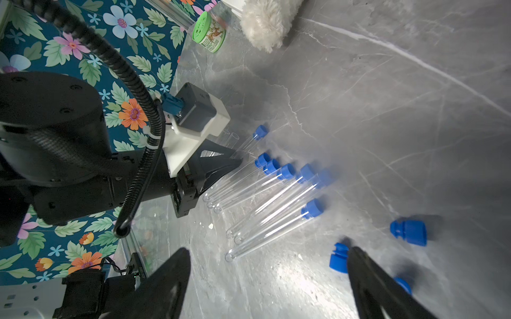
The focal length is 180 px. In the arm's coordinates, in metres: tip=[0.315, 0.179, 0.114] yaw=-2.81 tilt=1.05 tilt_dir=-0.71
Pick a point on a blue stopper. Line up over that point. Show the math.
Blue stopper: at (410, 229)
Where the gripper would land: (334, 248)
Offset right in the picture ≈ 0.058 m
Offset up in the picture ≈ 0.014 m
Picture right, in the arm's axes = (cos(yaw), sin(yaw)) = (cos(-2.81), sin(-2.81)) = (-0.946, -0.326)
Picture up, in the arm's axes = (-sin(yaw), cos(yaw)) = (0.326, -0.946)
Move = offset right × picture right + offset up × picture up = 0.058 × (-0.946, -0.326) + 0.014 × (0.326, -0.946) = (-0.050, -0.032) m
New position = tip + move = (0.315, 0.179) + (-0.050, -0.032) = (0.265, 0.147) m
Length of the move = √((-0.050)² + (-0.032)²) = 0.059 m
Lined up already (within 0.02 m)? 0.059 ≥ 0.02, so no
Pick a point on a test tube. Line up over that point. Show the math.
Test tube: at (277, 178)
Where the gripper would land: (334, 248)
Offset right in the picture ≈ -0.065 m
Offset up in the picture ≈ 0.072 m
Picture right, in the arm's axes = (cos(yaw), sin(yaw)) = (cos(-2.81), sin(-2.81)) = (-0.946, -0.326)
Picture up, in the arm's axes = (-sin(yaw), cos(yaw)) = (0.326, -0.946)
Move = offset right × picture right + offset up × picture up = -0.065 × (-0.946, -0.326) + 0.072 × (0.326, -0.946) = (0.085, -0.047) m
New position = tip + move = (0.315, 0.179) + (0.085, -0.047) = (0.400, 0.132) m
Length of the move = √(0.085² + (-0.047)²) = 0.097 m
Lined up already (within 0.02 m)? 0.097 ≥ 0.02, so no
